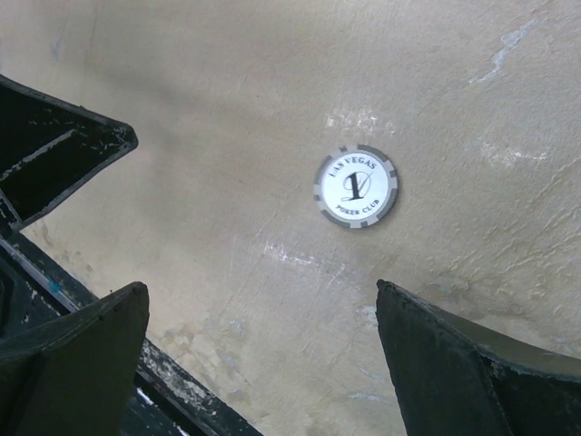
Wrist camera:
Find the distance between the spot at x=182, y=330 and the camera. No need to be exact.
10 in
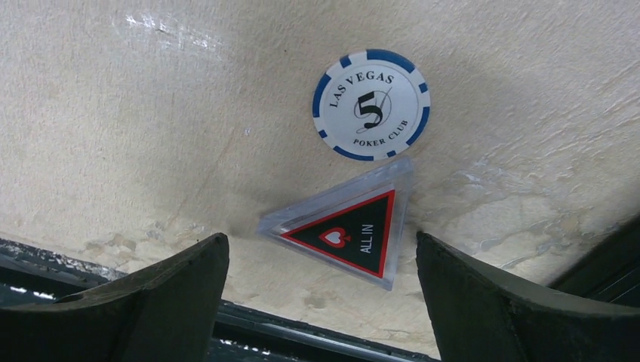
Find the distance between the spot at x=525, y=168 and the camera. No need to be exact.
5 in
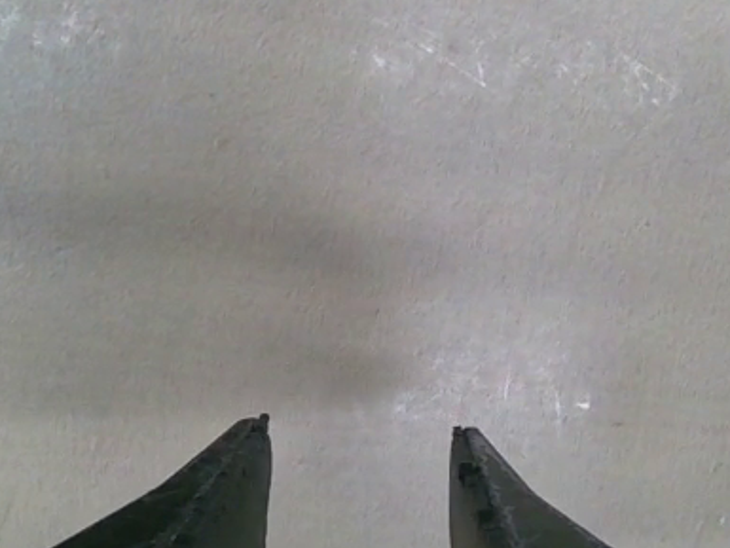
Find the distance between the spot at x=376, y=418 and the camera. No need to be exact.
7 in
